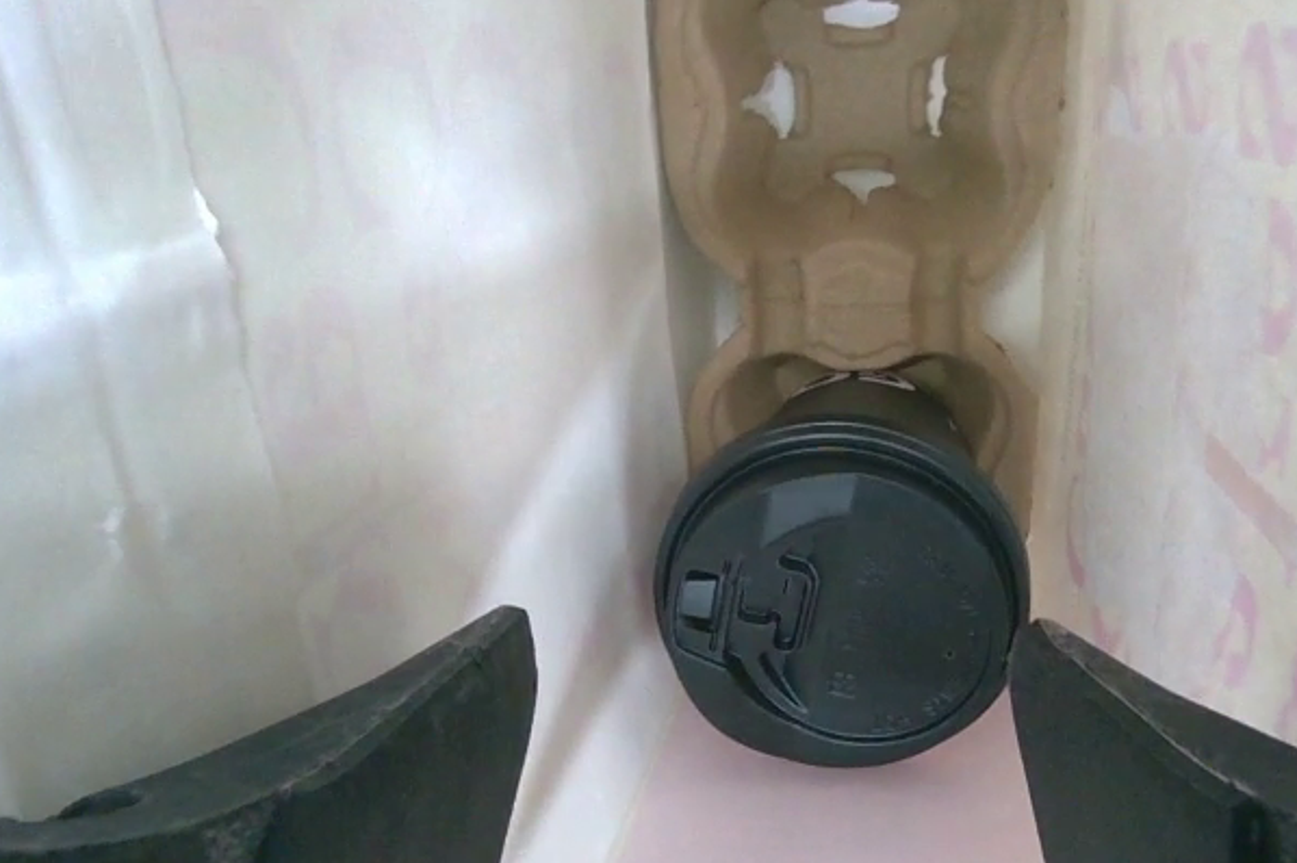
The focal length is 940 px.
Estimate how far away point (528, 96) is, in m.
0.171
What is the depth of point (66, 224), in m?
0.089
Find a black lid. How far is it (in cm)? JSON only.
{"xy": [842, 582], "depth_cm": 19.9}
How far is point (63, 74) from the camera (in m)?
0.087
